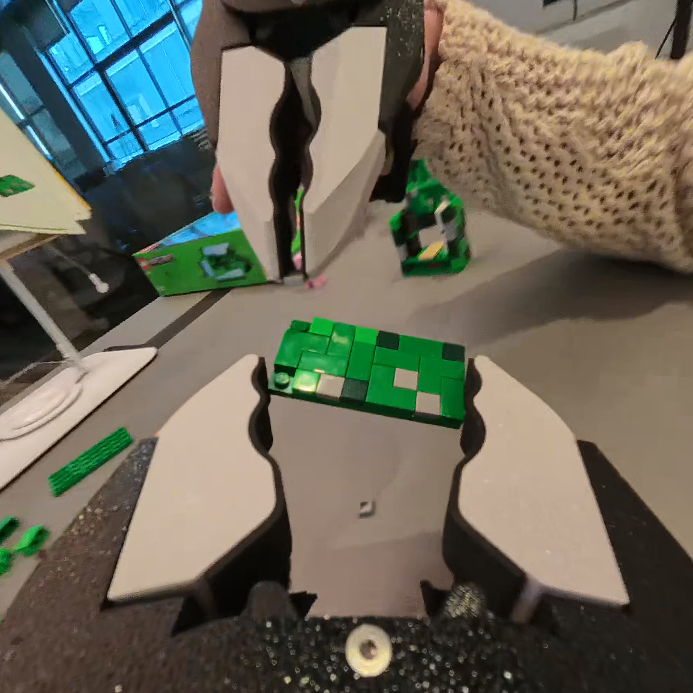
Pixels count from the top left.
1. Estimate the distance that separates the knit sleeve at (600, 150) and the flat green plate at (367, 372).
About 0.199 m.
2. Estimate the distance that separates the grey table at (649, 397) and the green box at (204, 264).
About 0.556 m.
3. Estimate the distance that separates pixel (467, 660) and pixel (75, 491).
About 0.337 m.
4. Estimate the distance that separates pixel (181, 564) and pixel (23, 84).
About 6.513 m.
